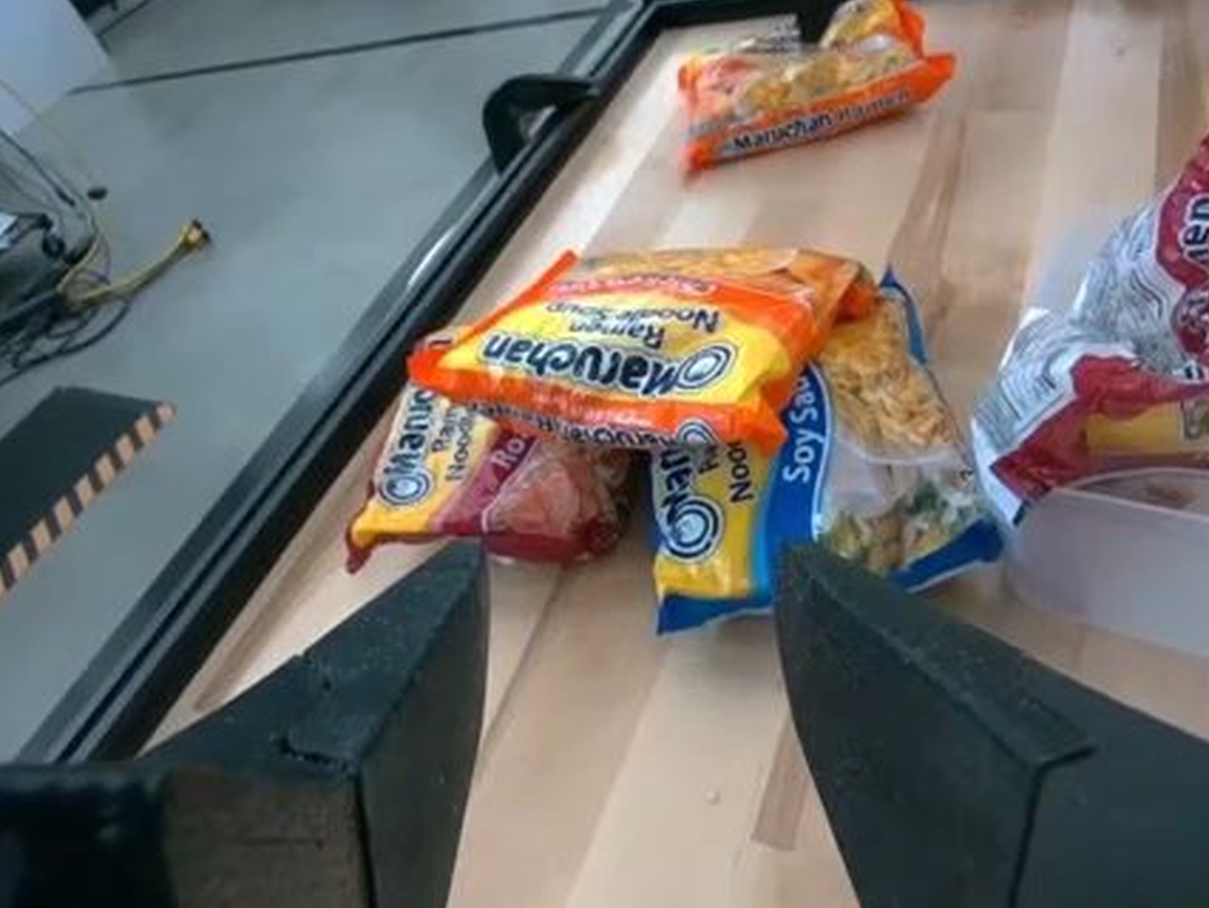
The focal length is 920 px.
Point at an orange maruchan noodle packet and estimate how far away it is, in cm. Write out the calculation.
Pixel: (779, 95)
Edges: (691, 122), (920, 38)
Size in pixels = √((920 - 691)² + (122 - 38)²) = 244 px
Real size ≈ 13.2 cm
Depth = focal length · real size / size in pixels = 920 · 13.2 / 244 = 49.8 cm
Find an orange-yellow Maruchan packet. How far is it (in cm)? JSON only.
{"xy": [645, 353], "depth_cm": 31.2}
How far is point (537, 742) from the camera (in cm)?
30.3
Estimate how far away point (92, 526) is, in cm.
195.3
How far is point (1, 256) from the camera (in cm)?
309.8
